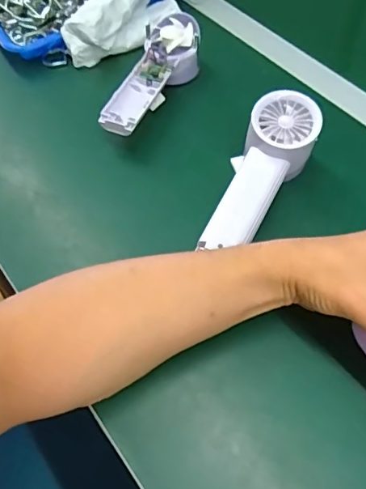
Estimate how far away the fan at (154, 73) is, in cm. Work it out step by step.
Edges: (192, 16), (120, 136)
Physical span ~ 15.7 cm
Apparent span = sqrt((192 - 120)**2 + (136 - 16)**2) = 140 px
Focal length ~ 470 px
Depth = focal length * physical span / apparent span = 470 * 15.7 / 140 = 52.7 cm
